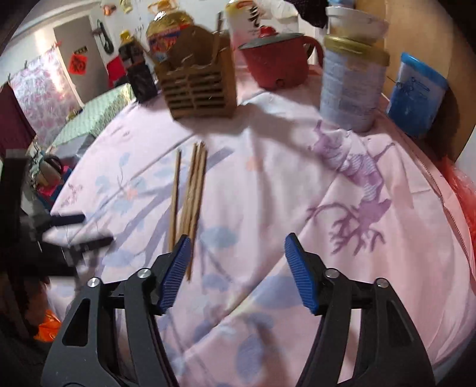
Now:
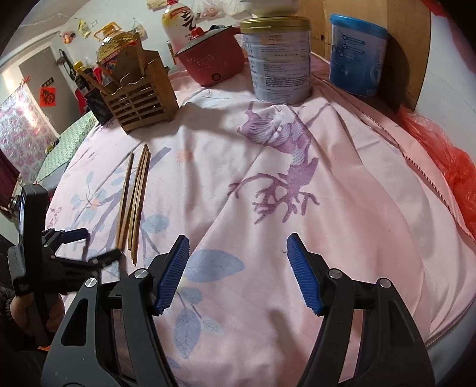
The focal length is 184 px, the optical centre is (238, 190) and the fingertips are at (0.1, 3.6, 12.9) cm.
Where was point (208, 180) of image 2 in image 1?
[284, 198]
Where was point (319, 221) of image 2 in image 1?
[384, 259]
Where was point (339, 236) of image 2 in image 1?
[398, 276]
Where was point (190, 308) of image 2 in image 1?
[257, 334]
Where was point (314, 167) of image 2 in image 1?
[386, 208]
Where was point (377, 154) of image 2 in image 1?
[425, 201]
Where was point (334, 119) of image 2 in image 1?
[398, 160]
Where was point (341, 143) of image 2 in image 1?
[402, 185]
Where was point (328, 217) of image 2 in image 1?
[393, 258]
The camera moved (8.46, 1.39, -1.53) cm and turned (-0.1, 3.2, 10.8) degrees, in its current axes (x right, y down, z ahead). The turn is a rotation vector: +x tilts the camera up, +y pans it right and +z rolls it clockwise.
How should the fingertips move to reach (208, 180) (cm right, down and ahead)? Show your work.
Same point in image 1: (284, 198)
Lens distortion: small
Without the rotation = (284, 198) rotated by (0.1, -3.2, -10.8) degrees = (274, 190)
Shift in x = 274 - 208 = 66 px
Pixels from centre = 274 - 238 = 36 px
Depth = (focal length · move right - pixels from centre · move ahead) / shift = (184 · 8.46 - 36 · (-1.53)) / 66 = (1556.64 - (-55.08)) / 66 = 1611.72 / 66 = 24.4 cm
Right of the camera = (x - centre x) · depth / focal length = (208 - 238) · 24.4 / 184 = -4.0 cm
Down from the camera = (y - centre y) · depth / focal length = (180 - 190) · 24.4 / 184 = -1.3 cm
From the fingertips = (right, down, depth) - fingertips = (-4.0, -1.3, 24.4) - (0.1, 3.6, 12.9) = (-4.1, -4.9, 11.5) cm
If I closed now, would that point be between the fingertips? no
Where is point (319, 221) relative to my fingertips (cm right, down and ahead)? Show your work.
Same point in image 1: (384, 259)
Lens distortion: too large to triangulate
Depth by eye ≈ 16.9 cm
Right of the camera ≈ 8.1 cm
Down from the camera ≈ 3.1 cm
From the fingertips = (right, down, depth) - fingertips = (8.1, 3.1, 16.9) - (0.1, 3.6, 12.9) = (8.0, -0.5, 4.0) cm
If I closed now, would that point be between the fingertips? no
